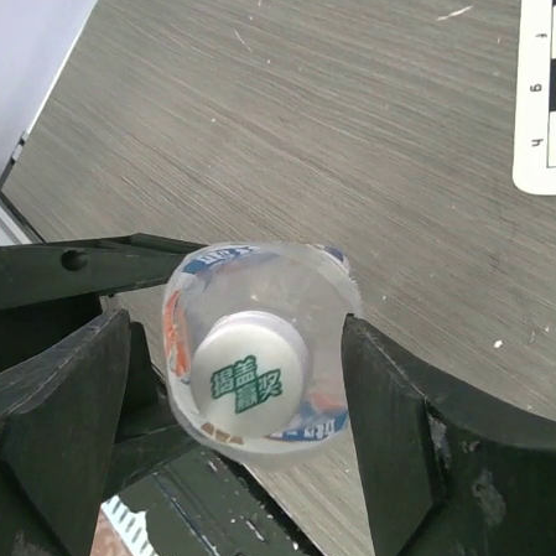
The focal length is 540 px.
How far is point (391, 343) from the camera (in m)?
0.119
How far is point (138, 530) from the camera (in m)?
0.468
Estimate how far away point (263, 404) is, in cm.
13.2
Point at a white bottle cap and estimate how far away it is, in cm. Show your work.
Location: (249, 373)
Edges: (233, 433), (264, 312)
Span in the image = sqrt((264 - 233)^2 + (433 - 312)^2) = 125 px
True span: about 3.2 cm
Depth = focal length * true span / span in the image = 540 * 3.2 / 125 = 13.8 cm
